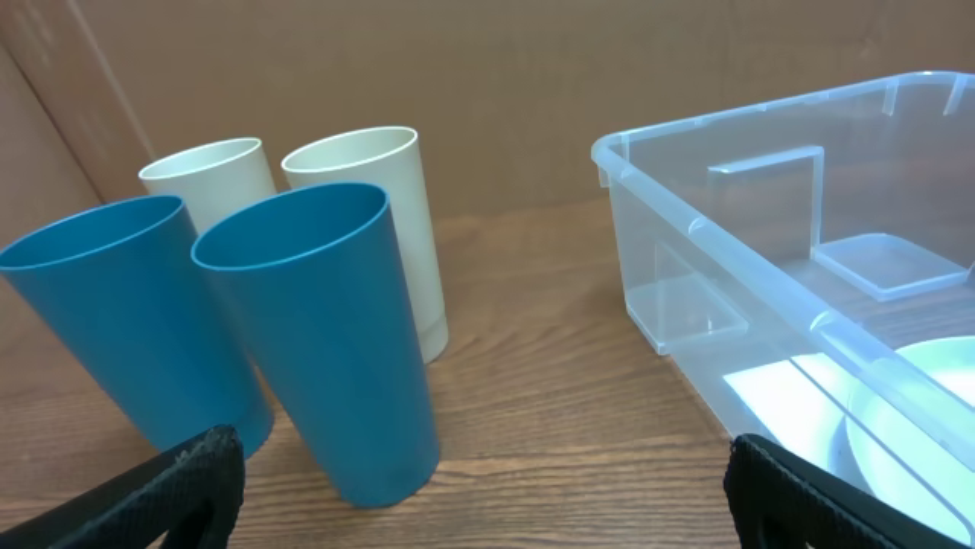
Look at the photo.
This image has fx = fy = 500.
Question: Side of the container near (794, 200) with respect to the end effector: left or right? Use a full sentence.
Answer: To line up with the container near (794, 200), the gripper must shift right.

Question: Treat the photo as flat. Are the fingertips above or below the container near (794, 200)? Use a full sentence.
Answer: The fingertips appear below the container near (794, 200) in the photo.

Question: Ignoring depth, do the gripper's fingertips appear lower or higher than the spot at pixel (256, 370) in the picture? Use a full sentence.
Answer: In the picture, the gripper's fingertips appear lower than the spot at pixel (256, 370).

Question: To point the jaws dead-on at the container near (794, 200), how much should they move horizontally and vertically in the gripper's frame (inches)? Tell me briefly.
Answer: Go 9.8 inches right and 1.9 inches down.

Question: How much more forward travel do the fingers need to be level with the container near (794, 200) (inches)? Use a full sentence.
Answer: The forward distance from the fingertips along the gripper's pointing direction to the container near (794, 200) is 12.4 inches.

